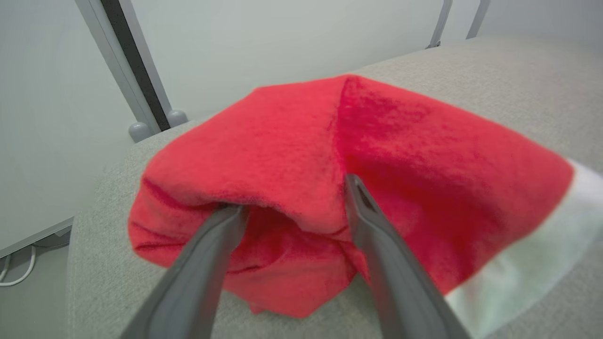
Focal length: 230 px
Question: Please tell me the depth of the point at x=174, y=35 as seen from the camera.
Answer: 42 cm

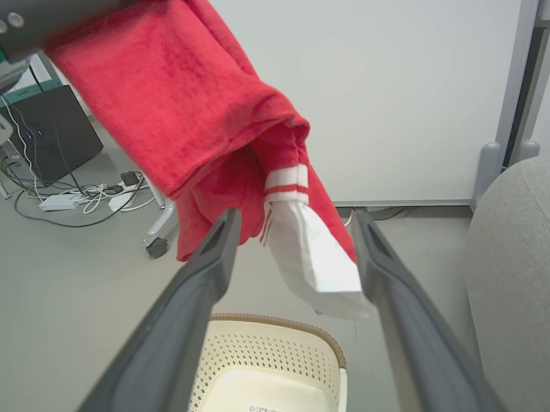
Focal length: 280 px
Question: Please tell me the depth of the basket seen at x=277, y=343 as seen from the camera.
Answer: 48 cm

